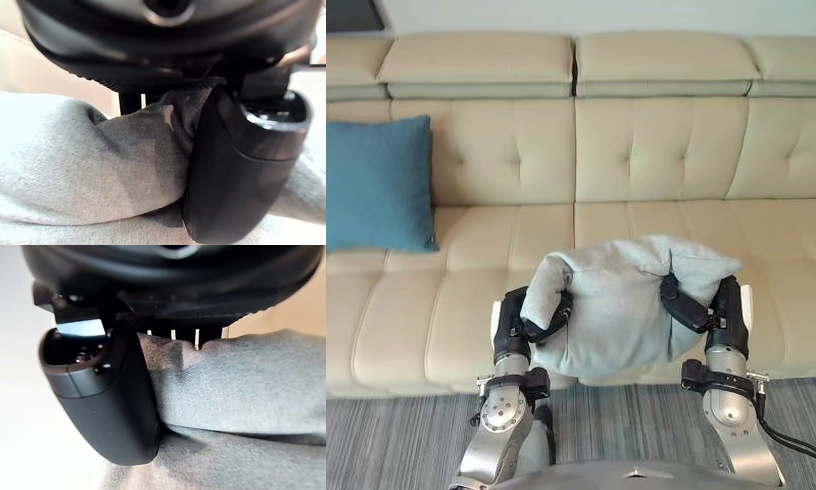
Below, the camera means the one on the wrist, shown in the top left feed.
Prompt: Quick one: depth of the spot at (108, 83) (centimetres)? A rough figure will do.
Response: 7

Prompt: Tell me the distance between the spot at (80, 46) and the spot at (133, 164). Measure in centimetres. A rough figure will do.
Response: 5

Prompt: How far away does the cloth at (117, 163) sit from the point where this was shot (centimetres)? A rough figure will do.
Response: 6

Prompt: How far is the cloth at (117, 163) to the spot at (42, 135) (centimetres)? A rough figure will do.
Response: 3

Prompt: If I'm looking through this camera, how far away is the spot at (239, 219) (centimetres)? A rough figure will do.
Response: 7

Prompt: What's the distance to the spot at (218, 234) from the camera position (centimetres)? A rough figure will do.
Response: 7

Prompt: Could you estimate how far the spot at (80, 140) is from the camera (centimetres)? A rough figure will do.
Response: 6

